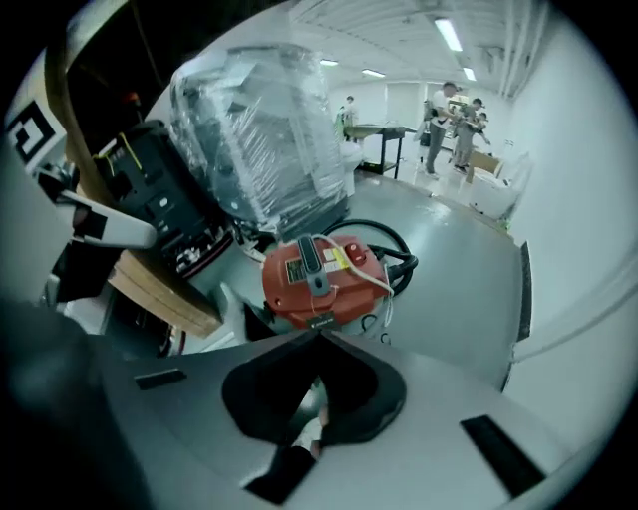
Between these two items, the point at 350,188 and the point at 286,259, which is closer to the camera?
the point at 286,259

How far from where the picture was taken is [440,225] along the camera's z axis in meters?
0.934

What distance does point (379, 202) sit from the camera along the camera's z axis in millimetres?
1187

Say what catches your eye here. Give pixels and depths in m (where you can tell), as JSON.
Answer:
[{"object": "white cord", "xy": [371, 279]}, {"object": "grey handle", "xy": [312, 261], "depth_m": 0.268}]

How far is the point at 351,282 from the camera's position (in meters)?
0.271

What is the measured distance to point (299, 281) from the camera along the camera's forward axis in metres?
0.279

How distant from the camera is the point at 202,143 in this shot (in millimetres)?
435

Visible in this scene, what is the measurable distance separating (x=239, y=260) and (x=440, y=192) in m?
2.506

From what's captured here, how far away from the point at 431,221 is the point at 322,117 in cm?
100.2

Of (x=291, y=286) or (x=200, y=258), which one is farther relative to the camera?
(x=200, y=258)

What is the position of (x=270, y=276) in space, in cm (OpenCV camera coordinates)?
(-9.8, 3.9, 29.5)

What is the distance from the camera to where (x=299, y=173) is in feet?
2.097

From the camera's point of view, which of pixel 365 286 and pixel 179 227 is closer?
pixel 365 286

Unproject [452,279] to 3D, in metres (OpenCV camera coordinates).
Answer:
(0.704, 0.120, 0.647)

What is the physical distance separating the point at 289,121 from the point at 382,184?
4.092 feet

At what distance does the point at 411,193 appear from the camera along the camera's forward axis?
50.15 inches

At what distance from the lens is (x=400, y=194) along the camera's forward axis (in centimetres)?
126.3

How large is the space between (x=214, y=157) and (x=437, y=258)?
1.210 meters
